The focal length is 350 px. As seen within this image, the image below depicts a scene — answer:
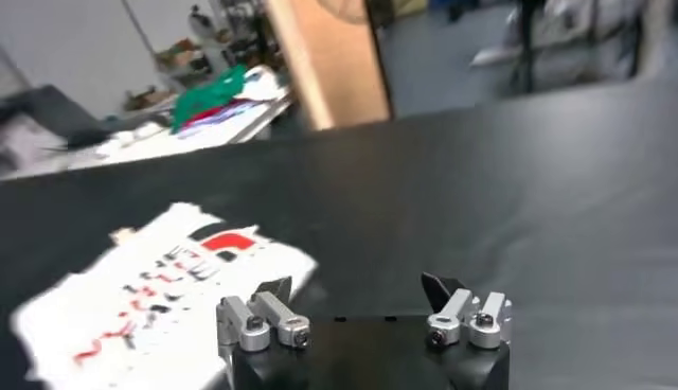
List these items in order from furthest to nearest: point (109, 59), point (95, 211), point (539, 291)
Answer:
1. point (109, 59)
2. point (95, 211)
3. point (539, 291)

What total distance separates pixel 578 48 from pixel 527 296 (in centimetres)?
336.5

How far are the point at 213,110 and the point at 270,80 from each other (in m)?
0.208

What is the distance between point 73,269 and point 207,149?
382 mm

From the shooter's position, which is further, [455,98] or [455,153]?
[455,98]

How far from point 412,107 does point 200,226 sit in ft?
8.373

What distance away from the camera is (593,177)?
1.115ft

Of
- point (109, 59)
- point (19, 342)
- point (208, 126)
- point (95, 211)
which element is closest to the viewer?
point (19, 342)

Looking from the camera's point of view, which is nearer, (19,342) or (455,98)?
(19,342)

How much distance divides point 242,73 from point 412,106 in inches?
77.62

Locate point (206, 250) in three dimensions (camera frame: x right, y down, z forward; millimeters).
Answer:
(-172, 64, 444)

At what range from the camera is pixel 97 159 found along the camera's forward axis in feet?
3.697

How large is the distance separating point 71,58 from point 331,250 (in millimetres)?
4112

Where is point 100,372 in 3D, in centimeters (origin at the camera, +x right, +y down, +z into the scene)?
(-22.2, 15.9, 31.8)

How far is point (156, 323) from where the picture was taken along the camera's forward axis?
13.77 inches

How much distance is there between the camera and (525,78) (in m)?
2.025

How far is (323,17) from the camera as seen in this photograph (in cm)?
175.9

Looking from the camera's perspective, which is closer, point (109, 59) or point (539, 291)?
point (539, 291)

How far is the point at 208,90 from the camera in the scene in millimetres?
1073

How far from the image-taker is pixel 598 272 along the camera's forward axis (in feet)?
0.842

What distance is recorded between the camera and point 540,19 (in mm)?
3044

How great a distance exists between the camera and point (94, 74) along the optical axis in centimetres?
343.3

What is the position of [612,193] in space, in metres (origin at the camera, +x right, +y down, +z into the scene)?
(0.248, -0.006, 0.316)
